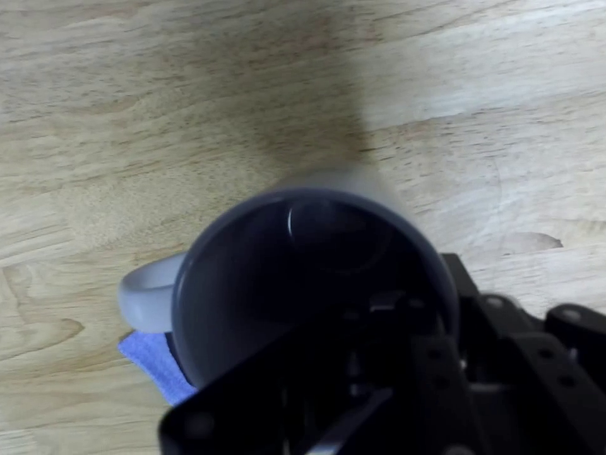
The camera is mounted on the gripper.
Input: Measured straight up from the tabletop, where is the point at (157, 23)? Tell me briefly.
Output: Relative to the tabletop, the height of the point at (157, 23) is 0.0 centimeters.
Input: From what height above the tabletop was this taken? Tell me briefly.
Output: The camera is 30.9 centimeters above the tabletop.
